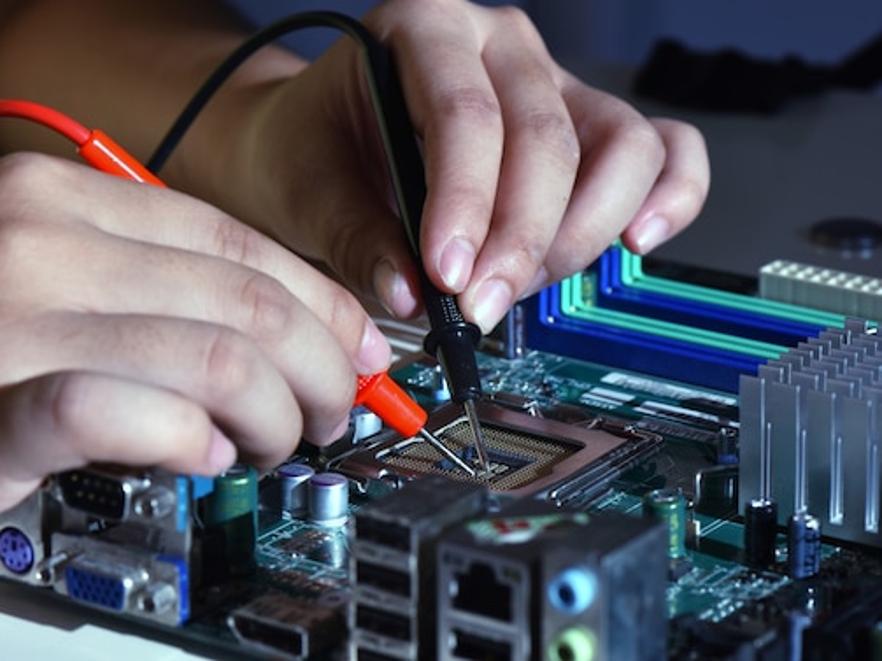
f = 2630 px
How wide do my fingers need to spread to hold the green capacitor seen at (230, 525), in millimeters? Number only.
12

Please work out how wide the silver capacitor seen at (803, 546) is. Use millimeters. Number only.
7

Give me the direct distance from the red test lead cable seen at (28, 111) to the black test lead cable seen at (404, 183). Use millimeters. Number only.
101

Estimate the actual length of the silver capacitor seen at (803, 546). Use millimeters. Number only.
15

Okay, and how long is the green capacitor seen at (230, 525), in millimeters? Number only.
26

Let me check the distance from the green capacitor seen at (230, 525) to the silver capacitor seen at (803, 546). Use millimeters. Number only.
128

